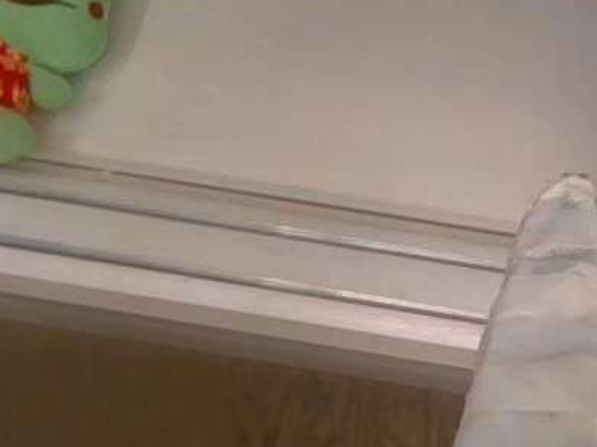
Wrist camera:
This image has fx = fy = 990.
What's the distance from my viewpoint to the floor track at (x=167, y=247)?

The estimated depth of the floor track at (x=167, y=247) from the camera is 0.778 metres.

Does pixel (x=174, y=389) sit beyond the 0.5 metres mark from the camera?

yes

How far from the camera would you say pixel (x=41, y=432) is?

Measured from the camera, pixel (x=41, y=432) is 0.800 metres away.

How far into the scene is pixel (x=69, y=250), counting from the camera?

Seen from the camera, pixel (x=69, y=250) lies at a depth of 0.789 metres.

